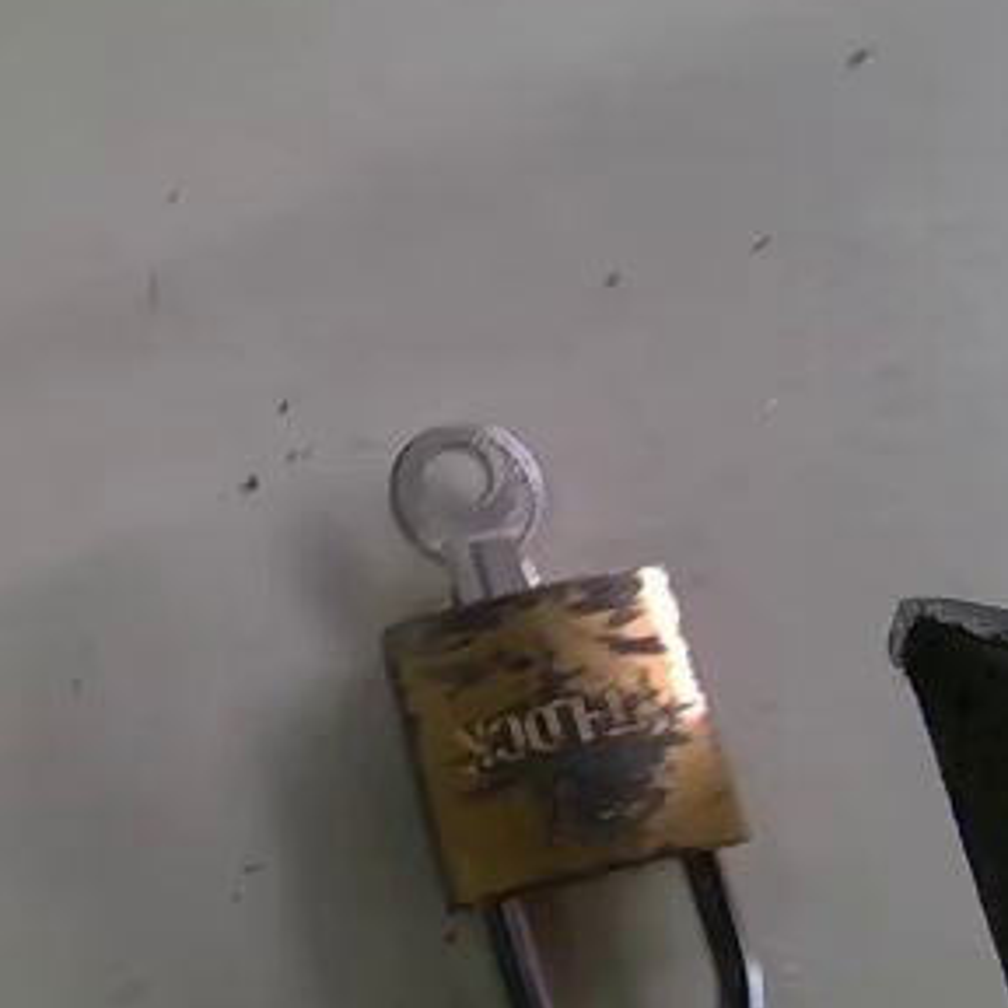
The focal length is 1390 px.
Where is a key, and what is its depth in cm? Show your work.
Location: (460, 491)
Edges: (401, 528), (543, 492)
Apparent size = sqrt((543 - 401)**2 + (528 - 492)**2) = 146 px
Actual size ~ 1.3 cm
Depth = focal length * actual size / apparent size = 1390 * 1.3 / 146 = 12.4 cm
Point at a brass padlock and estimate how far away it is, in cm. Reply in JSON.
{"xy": [554, 729], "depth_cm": 10.8}
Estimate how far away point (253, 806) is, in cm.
12.1
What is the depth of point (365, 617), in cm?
12.6
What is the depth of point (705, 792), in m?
0.105
